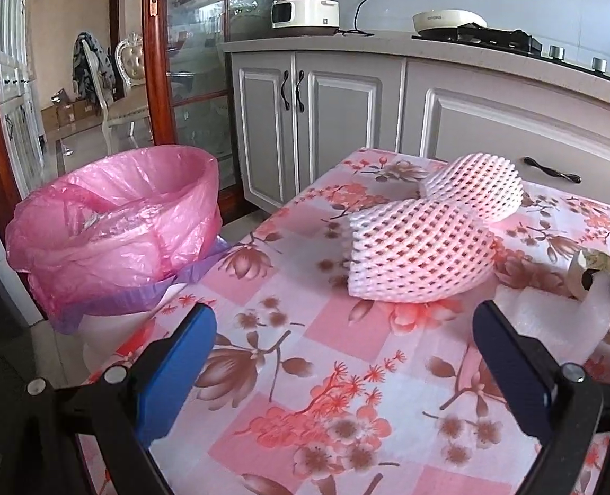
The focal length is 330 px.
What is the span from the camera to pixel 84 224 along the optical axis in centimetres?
36.4

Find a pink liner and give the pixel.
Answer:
[124,218]

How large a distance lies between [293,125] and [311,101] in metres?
0.123

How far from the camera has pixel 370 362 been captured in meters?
0.212

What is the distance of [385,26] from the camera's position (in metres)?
1.123

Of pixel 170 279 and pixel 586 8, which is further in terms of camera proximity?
pixel 586 8

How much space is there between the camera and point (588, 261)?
206 millimetres

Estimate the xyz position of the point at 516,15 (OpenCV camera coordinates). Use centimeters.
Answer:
(70.6, -79.1, 72.8)

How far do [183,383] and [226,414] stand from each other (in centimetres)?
11.5

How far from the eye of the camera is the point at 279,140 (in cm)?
108.7

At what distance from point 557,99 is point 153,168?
68.0 centimetres

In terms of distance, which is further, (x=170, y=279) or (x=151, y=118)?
(x=151, y=118)

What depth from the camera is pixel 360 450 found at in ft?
0.532

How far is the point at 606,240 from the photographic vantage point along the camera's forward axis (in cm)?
28.9

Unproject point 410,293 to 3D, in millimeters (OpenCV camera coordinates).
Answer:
(76, 34, 228)

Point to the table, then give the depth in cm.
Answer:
(336, 424), 17.8 cm

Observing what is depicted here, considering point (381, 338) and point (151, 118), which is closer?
point (381, 338)

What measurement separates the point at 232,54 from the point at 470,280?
1206mm

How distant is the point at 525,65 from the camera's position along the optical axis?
415mm
